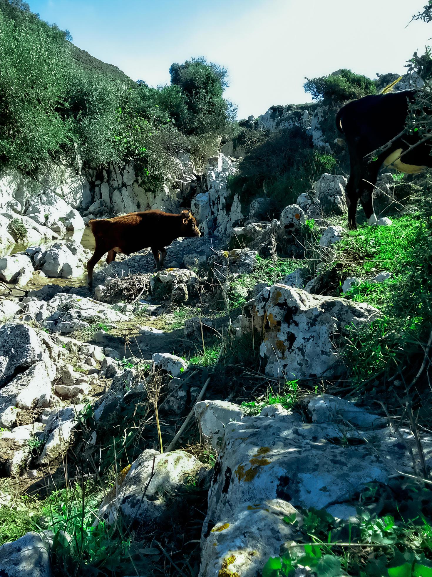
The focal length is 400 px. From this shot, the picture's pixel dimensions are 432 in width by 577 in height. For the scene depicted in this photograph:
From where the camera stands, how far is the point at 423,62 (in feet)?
6.87

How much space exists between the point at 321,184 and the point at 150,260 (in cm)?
627

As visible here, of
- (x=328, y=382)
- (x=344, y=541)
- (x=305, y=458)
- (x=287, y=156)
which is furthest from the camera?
(x=287, y=156)

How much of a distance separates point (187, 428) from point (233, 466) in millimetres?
1336

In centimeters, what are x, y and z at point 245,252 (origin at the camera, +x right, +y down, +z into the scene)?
(59, -72, 788)

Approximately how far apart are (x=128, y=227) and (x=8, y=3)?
3256 centimetres

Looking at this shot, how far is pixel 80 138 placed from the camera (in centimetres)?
2092

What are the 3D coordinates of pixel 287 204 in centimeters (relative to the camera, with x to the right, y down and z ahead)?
(201, -234, 1118)

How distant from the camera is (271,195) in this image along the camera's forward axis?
1199 centimetres

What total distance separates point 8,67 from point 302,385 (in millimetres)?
19726

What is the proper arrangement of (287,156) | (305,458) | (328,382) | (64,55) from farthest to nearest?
1. (64,55)
2. (287,156)
3. (328,382)
4. (305,458)

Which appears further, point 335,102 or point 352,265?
point 335,102

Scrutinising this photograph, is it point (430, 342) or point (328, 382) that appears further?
point (328, 382)

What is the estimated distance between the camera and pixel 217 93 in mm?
28672

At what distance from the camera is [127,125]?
920 inches

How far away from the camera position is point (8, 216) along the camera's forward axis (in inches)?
657

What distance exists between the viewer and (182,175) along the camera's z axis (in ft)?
76.0

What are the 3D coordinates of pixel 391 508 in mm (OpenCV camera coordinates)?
(572, 717, 1306)

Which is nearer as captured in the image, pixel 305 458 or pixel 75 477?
pixel 305 458

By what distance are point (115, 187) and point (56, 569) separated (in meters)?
22.5

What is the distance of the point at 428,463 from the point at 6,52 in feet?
70.6

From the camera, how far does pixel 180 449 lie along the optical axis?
266cm

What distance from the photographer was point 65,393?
4.45 metres
